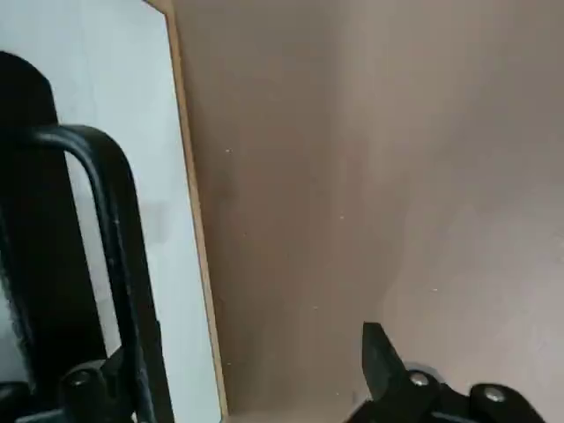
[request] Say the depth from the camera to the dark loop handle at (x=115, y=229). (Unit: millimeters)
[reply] 90
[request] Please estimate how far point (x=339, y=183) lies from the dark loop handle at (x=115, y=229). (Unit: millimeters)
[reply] 178
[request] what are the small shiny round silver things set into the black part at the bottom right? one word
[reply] screws
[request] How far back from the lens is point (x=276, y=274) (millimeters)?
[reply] 270
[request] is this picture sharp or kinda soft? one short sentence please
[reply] it's a bit soft and low on detail, with a hazy sheen on the brown surface.
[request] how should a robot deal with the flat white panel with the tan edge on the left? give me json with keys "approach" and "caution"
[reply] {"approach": "come in slowly and, if it has to be moved, grip it by the exposed tan edge", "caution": "check whether it's fixed in place before pulling, and don't scrape the white face"}
